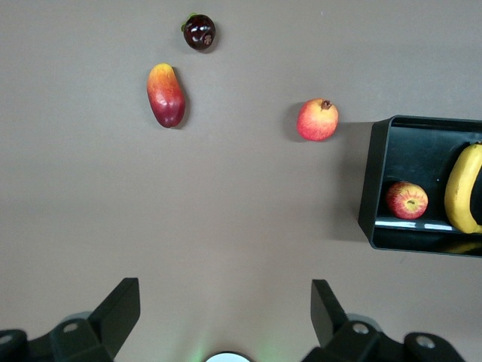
Relative to my fingers, the apple located at (317,124) is on my right.
Measured along the approach axis, the fingertips are short of the apple located at (317,124) by 0.375 m.
